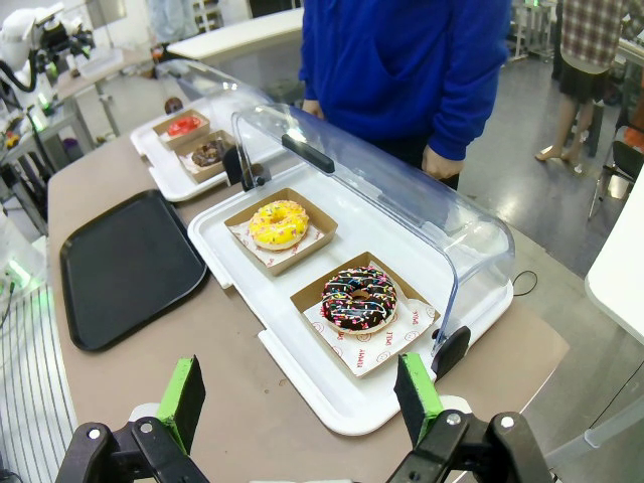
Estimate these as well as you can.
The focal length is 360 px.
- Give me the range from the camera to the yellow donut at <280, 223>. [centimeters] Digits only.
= 55.5
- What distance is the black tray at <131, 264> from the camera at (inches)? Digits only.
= 22.9
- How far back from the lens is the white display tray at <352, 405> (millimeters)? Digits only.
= 384
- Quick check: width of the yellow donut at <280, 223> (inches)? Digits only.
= 3.6
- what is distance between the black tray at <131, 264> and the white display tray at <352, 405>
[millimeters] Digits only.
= 447
